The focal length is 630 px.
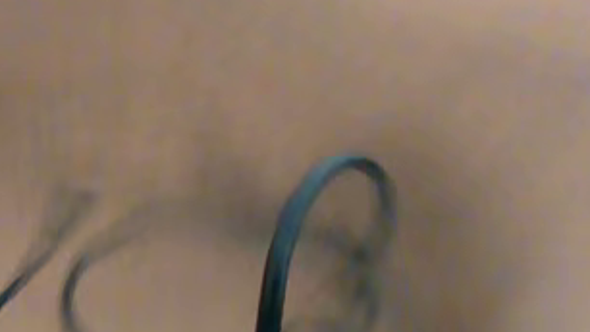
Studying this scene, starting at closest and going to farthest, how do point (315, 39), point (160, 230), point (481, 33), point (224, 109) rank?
1. point (160, 230)
2. point (224, 109)
3. point (315, 39)
4. point (481, 33)

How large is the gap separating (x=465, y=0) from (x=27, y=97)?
258mm

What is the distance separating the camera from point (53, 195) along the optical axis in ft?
0.972

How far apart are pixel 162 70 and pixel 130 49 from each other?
0.020m

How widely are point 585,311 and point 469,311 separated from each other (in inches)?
3.00

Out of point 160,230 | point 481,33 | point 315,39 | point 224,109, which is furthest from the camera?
point 481,33

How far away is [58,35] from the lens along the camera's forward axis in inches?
12.38

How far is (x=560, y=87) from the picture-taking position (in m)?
0.395

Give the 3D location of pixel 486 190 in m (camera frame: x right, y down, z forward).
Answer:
(0.110, 0.014, 0.364)

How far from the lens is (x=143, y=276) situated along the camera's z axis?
29.9cm

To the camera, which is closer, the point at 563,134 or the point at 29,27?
the point at 29,27

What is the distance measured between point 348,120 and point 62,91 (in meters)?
0.150

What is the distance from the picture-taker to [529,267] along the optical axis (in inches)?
14.21

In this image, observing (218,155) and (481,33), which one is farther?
(481,33)

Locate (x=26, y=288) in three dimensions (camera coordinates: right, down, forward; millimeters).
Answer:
(-125, 57, 283)

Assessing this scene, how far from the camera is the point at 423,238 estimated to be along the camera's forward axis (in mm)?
346

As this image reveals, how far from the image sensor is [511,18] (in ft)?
1.298

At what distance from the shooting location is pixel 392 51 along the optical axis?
0.366 m

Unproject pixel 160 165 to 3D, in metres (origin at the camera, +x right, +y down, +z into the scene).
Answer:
(-0.068, 0.000, 0.314)

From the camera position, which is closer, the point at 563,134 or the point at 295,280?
the point at 295,280

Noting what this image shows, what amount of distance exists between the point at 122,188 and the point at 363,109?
0.138 m

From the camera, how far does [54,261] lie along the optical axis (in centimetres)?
28.9

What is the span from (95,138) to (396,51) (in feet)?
0.576
